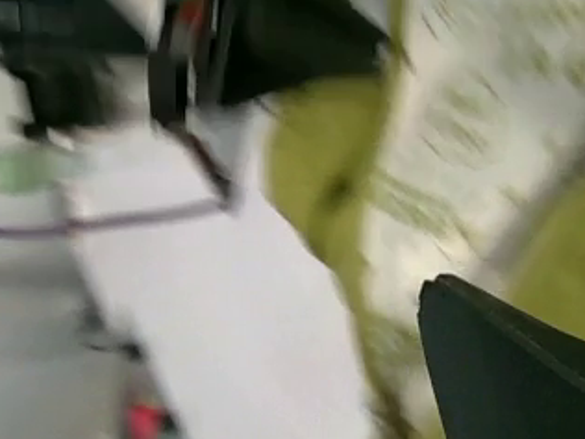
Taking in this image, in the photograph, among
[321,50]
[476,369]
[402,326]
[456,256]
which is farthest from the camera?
[402,326]

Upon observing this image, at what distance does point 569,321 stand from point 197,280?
0.47 metres

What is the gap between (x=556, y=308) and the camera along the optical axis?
314 mm

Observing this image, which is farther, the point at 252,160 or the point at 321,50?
the point at 252,160

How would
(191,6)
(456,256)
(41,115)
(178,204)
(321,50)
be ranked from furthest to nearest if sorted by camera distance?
(178,204)
(41,115)
(456,256)
(321,50)
(191,6)

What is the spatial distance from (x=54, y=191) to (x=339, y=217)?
90.1 centimetres

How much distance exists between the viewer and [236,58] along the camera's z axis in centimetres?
26.3

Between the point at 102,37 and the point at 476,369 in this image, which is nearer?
the point at 476,369

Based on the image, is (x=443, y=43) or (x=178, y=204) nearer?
(x=443, y=43)

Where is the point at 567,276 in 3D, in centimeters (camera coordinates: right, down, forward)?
(10.9, 2.2, 30.6)

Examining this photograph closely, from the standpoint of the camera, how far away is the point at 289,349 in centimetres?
59.3

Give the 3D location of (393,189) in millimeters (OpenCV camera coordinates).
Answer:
(46, -14, 346)

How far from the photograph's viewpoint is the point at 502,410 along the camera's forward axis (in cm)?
11.4

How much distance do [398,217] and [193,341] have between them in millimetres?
481

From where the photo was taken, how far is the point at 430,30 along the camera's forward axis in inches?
12.63

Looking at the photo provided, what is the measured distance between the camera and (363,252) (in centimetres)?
36.9

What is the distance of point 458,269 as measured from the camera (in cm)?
33.6

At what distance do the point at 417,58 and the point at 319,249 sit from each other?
118 mm

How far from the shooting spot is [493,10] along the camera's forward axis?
29.7cm

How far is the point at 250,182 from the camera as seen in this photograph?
57.7 cm

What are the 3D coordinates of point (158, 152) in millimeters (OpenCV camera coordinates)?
(-137, -68, 731)

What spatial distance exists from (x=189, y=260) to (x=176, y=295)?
7.8 cm

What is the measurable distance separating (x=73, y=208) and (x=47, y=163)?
169 millimetres
